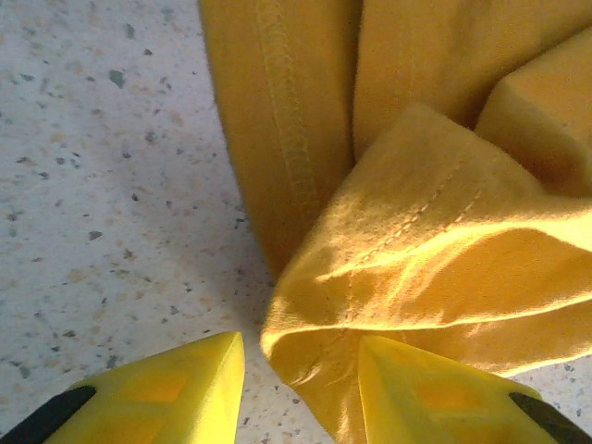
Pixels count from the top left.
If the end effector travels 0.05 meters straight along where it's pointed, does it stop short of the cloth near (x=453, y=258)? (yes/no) No
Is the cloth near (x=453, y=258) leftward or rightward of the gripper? Right
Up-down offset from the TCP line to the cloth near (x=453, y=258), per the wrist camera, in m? 0.015 meters up
